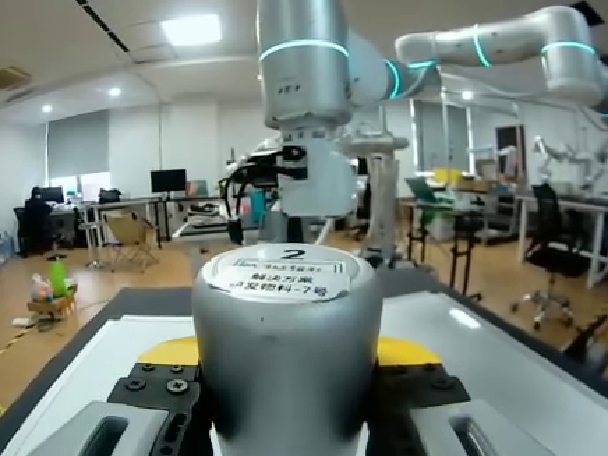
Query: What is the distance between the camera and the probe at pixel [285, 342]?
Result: Around 6.2 cm.
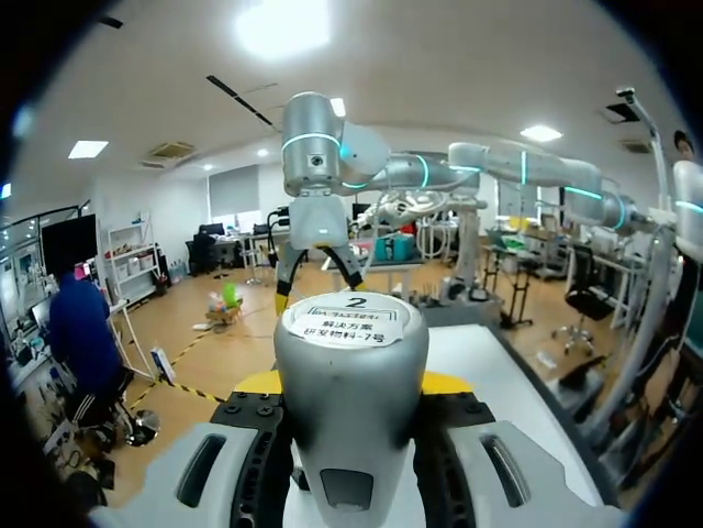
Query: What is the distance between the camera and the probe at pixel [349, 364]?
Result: Around 5.7 cm.
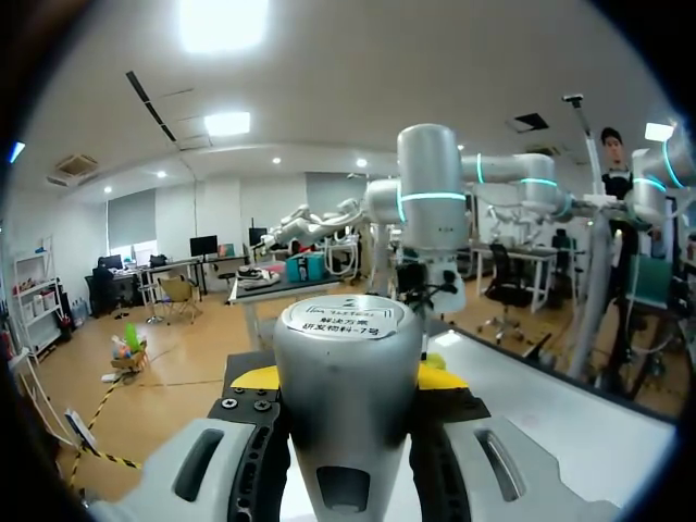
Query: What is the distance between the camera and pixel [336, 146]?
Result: Around 371.5 cm.
